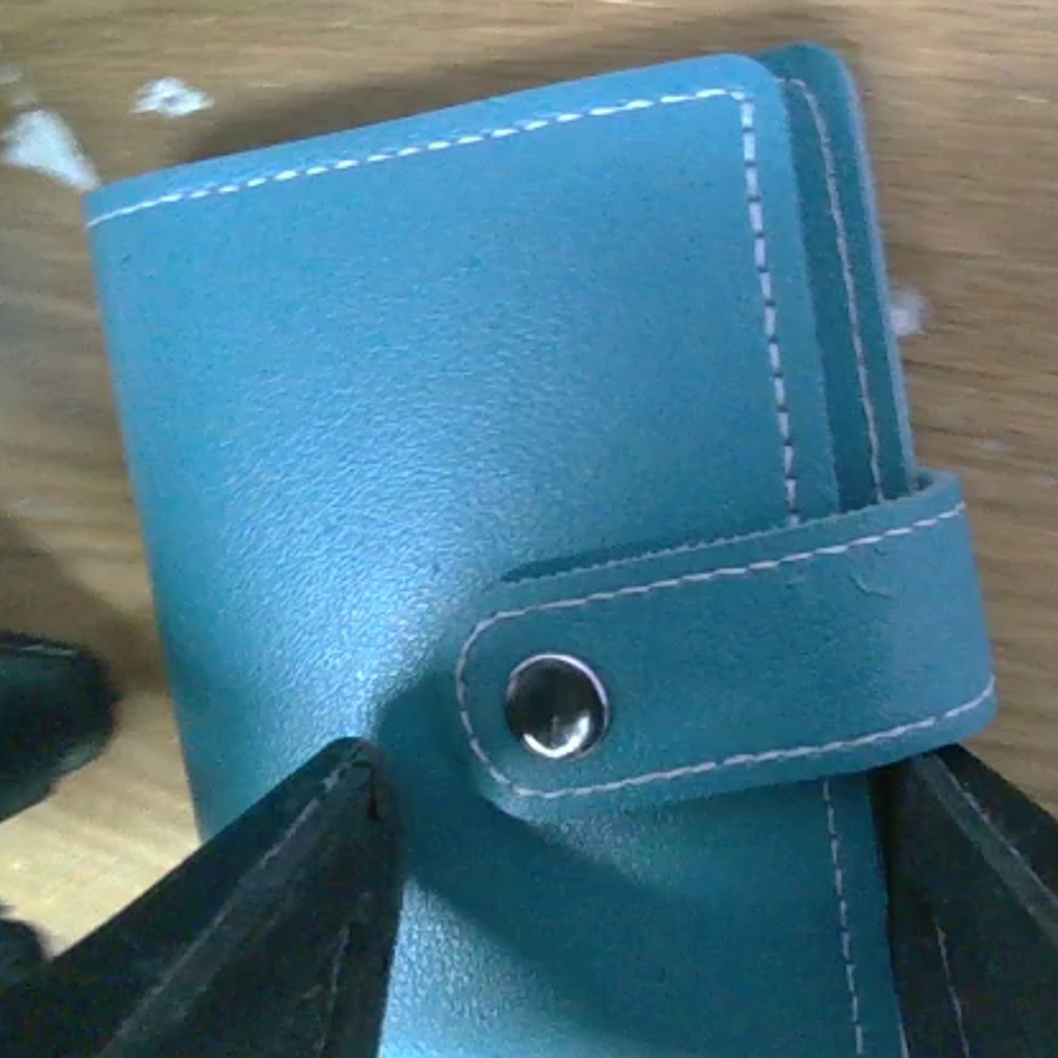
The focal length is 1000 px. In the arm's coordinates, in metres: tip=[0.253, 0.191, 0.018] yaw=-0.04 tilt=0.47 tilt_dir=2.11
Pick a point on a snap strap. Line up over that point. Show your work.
Snap strap: at (817, 648)
Going straight down, the gripper lands at: (641, 793)
Error right in the picture ≈ 0.017 m
Error up in the picture ≈ 0.018 m
Picture right, in the arm's axes = (cos(yaw), sin(yaw)) = (cos(-0.04), sin(-0.04)) = (0.999, -0.040)
Picture up, in the arm's axes = (-sin(yaw), cos(yaw)) = (0.040, 0.999)
Move = error right × picture right + error up × picture up = 0.017 × (0.999, -0.040) + 0.018 × (0.040, 0.999) = (0.018, 0.017) m
Target = tip + move = (0.253, 0.191) + (0.018, 0.017) = (0.271, 0.208) m
Distance to move = √(0.018² + 0.017²) = 0.025 m
Already lined up (within 0.02 m)? 0.025 ≥ 0.02, so no
